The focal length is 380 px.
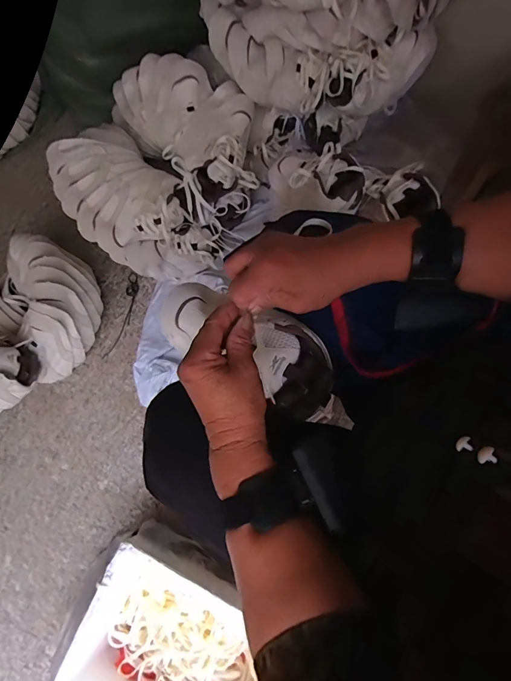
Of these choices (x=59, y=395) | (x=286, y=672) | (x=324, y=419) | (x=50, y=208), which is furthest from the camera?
(x=50, y=208)

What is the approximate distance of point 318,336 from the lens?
429 millimetres

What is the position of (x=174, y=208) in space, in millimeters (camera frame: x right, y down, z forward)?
(-168, -272, 778)

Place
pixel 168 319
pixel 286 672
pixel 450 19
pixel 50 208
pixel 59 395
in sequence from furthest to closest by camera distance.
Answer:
pixel 50 208
pixel 59 395
pixel 450 19
pixel 168 319
pixel 286 672

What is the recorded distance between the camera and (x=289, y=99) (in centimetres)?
76.6

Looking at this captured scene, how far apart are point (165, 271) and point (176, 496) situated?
55.8cm

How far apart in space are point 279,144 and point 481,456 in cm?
90.4

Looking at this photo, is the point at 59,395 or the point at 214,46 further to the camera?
the point at 59,395

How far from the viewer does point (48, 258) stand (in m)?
0.83

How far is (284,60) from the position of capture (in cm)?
71.0

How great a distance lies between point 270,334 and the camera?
42.1 cm

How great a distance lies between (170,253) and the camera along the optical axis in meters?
0.86

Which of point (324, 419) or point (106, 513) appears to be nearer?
point (324, 419)

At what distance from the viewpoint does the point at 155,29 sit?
812 millimetres

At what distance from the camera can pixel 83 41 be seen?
82.1 centimetres

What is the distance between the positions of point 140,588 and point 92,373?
0.48 meters

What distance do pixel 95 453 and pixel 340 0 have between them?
1.01m

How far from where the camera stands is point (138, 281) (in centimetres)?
98.8

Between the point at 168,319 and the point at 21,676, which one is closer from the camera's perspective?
the point at 168,319

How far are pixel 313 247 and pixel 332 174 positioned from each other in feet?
1.47

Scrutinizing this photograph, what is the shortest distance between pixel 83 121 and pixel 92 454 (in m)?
1.06

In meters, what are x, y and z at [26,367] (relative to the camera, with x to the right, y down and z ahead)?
(-0.491, 0.059, 0.807)

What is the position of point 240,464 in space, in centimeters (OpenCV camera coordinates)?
(-1.1, 9.6, 29.0)
